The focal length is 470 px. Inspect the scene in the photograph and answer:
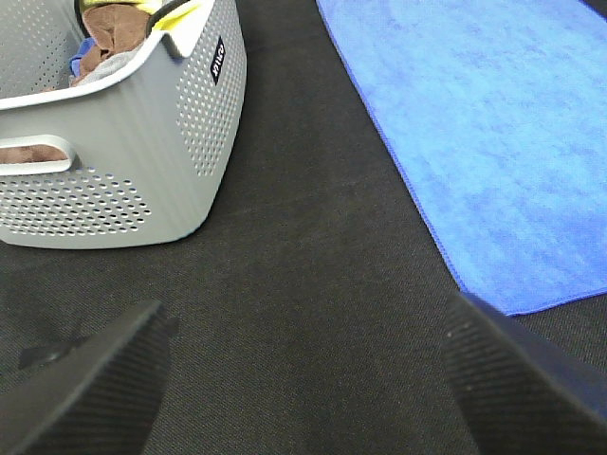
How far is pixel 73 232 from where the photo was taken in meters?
0.422

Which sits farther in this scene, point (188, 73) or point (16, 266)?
point (16, 266)

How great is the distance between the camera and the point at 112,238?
429 mm

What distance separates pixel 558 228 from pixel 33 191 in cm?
43.9

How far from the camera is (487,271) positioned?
1.287 ft

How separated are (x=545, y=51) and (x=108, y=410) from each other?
623mm

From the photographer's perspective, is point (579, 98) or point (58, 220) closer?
point (58, 220)

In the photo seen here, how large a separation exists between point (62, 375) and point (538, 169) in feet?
1.523

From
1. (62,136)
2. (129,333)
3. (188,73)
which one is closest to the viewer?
(129,333)

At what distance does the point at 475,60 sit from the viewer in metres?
0.574

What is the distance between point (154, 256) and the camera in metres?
0.443

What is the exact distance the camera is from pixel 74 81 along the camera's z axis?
0.542 m

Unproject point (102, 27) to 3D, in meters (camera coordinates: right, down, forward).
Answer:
(-0.239, -0.215, 0.568)

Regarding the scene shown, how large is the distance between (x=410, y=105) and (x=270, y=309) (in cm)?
28.9

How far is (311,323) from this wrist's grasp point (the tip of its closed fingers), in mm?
267

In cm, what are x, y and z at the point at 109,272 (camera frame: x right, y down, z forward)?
(-17.8, 6.1, 43.7)

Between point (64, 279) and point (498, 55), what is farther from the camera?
point (498, 55)

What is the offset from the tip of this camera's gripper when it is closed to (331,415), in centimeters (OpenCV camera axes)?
(2.1, 11.6, 21.3)

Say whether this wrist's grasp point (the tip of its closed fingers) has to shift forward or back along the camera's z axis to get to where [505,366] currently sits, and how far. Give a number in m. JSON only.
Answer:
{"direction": "back", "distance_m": 0.030}

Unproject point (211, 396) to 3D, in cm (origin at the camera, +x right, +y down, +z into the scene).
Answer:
(-6.8, 14.2, 35.2)

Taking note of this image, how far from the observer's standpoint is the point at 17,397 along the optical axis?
76 mm

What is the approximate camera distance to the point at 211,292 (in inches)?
16.14

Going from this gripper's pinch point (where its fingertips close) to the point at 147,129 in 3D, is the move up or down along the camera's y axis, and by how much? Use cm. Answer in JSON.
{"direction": "up", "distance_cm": 8.8}

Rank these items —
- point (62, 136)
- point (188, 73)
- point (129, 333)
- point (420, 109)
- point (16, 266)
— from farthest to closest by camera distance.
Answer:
1. point (420, 109)
2. point (16, 266)
3. point (188, 73)
4. point (62, 136)
5. point (129, 333)

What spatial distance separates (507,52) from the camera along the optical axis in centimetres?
57.4

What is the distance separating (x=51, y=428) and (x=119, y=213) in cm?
35.4

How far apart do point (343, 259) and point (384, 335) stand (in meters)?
0.077
